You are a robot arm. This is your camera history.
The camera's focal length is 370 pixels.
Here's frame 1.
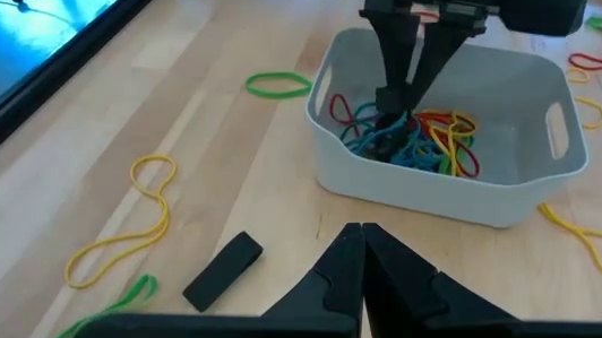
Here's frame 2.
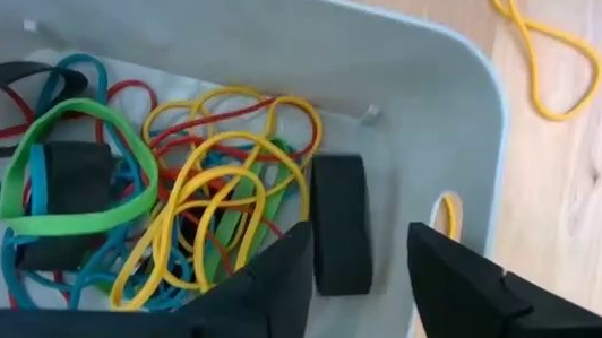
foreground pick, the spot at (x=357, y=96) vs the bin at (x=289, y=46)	the bin at (x=289, y=46)
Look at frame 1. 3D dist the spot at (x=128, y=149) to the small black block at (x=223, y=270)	16.7 cm
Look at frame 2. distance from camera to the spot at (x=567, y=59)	18.7 cm
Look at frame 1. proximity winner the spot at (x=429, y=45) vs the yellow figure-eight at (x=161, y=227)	the spot at (x=429, y=45)
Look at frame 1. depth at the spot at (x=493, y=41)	46.5 cm
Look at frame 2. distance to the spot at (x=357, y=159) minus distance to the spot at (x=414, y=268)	6.1 cm
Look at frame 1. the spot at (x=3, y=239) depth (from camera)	29.0 cm
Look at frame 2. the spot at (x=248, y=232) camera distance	14.7 cm
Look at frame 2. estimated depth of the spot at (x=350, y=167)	15.3 cm
